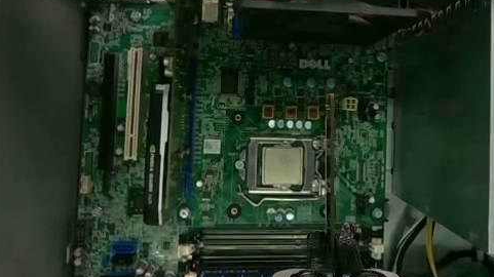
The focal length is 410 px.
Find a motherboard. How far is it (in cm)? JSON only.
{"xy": [217, 130], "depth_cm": 32.8}
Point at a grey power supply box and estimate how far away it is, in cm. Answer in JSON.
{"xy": [488, 175], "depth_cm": 20.7}
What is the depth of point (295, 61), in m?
0.34
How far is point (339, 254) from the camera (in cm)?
13.4
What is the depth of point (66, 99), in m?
0.29
